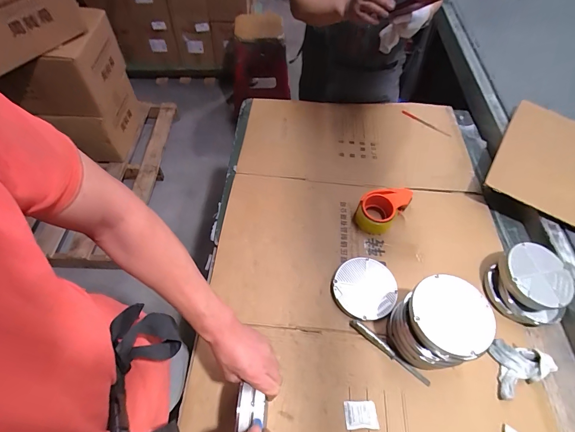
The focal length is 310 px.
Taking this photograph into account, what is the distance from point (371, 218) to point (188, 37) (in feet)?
5.107

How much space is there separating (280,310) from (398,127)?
677mm

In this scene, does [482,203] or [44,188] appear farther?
[482,203]

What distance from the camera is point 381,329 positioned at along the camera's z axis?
0.638 metres

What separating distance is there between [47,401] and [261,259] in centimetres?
49.0

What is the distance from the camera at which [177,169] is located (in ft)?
5.366

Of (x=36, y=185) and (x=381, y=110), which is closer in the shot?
(x=36, y=185)

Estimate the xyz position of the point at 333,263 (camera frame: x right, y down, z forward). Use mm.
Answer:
(105, 109, 720)

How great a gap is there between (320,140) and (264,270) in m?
0.486

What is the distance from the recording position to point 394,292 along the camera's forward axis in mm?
672

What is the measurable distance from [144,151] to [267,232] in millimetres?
1170

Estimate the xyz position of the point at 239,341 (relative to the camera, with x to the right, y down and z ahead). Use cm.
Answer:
(-7.1, 18.8, 46.8)

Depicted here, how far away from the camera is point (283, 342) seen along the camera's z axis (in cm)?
62.2

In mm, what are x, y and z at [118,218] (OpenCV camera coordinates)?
(-202, 3, 373)

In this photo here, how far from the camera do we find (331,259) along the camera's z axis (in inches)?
28.60

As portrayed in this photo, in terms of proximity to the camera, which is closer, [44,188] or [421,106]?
[44,188]

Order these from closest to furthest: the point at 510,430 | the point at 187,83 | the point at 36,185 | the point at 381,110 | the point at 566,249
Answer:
1. the point at 36,185
2. the point at 510,430
3. the point at 566,249
4. the point at 381,110
5. the point at 187,83

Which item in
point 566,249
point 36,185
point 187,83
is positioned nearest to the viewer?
point 36,185

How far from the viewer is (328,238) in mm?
748

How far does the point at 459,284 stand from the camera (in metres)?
0.564

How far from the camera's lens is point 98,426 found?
29.7 cm

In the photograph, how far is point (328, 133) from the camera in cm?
97.6

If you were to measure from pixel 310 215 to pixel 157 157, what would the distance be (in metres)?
1.186
